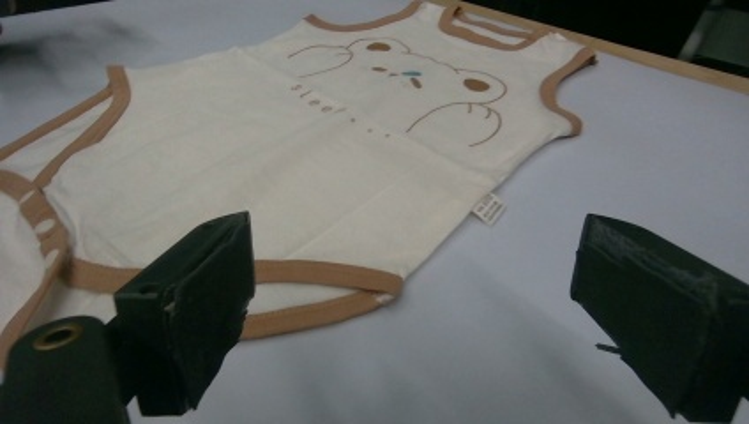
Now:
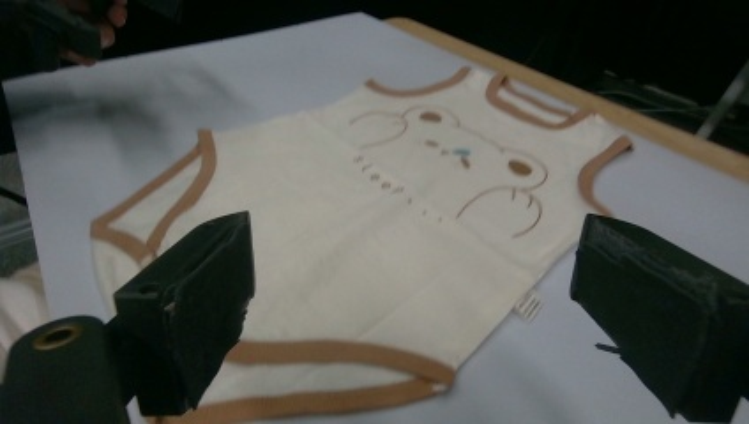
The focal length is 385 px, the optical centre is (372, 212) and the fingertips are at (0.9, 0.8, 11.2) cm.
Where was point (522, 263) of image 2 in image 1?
[481, 168]
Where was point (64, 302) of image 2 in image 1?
out of view
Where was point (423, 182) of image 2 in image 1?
[368, 104]
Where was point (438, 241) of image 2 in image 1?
[385, 155]
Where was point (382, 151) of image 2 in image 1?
[323, 78]
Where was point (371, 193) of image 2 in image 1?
[310, 116]
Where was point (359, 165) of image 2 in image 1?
[297, 92]
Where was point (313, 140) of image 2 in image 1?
[245, 73]
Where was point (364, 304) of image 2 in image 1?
[296, 222]
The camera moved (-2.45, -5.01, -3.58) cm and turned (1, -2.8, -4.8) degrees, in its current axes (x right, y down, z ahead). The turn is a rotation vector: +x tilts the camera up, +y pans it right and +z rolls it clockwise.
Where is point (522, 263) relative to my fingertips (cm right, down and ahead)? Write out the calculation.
Same point in image 1: (481, 168)
Lens distortion: small
Corrected for the turn = (481, 168) rotated by (-1, 2.8, 4.8) degrees = (504, 184)
Disparity in y = 184 − 263 = -79 px
Pixels from centre = 184 − 212 = -28 px
Depth = (focal length × move down − pixels from centre × move ahead) ÷ disparity = (385 × (-5.01) − (-28) × (-3.58)) ÷ (-79) = (-1928.85 − 100.24) ÷ (-79) = -2029.09 ÷ (-79) = 25.7 cm
Right of the camera = (x − centre x) × depth ÷ focal length = (522 − 372) × 25.7 ÷ 385 = 10.0 cm
Down from the camera = (y − centre y) × depth ÷ focal length = (263 − 212) × 25.7 ÷ 385 = 3.4 cm
Offset = (right, down, depth) − fingertips = (10.0, 3.4, 25.7) − (0.9, 0.8, 11.2) = (9.1, 2.6, 14.5) cm
Between the fingers? no
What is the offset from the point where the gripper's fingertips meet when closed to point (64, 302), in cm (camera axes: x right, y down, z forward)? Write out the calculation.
Same point in image 1: out of view, so can't triangulate
Depth ≈ 22.6 cm
Right of the camera ≈ -18.3 cm
Down from the camera ≈ 5.4 cm
Offset = (right, down, depth) − fingertips = (-18.3, 5.4, 22.6) − (0.9, 0.8, 11.2) = (-19.2, 4.6, 11.4) cm
Between the fingers? no
